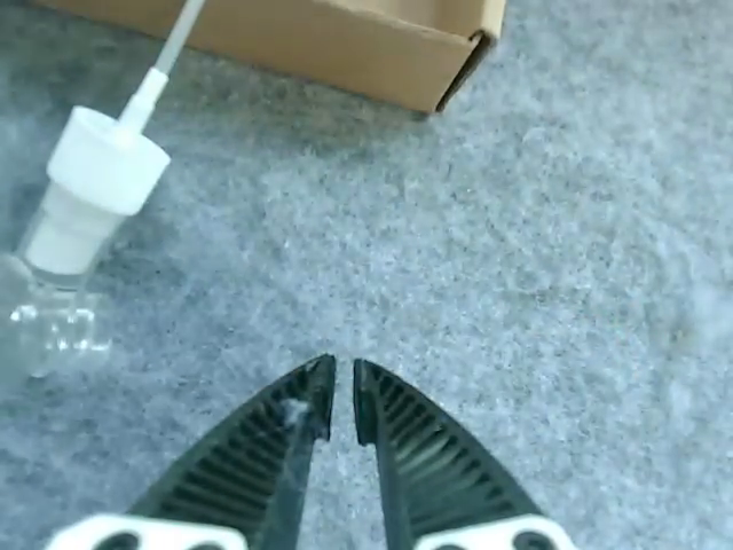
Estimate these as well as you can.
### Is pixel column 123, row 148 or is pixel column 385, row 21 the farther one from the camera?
Pixel column 385, row 21.

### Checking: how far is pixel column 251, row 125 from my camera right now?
15.1 centimetres.

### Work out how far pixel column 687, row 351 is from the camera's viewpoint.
17.0 centimetres.

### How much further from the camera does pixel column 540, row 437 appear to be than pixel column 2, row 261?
2.4 centimetres.

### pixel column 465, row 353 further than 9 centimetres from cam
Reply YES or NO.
YES.

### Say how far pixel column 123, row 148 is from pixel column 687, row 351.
17.5 centimetres.

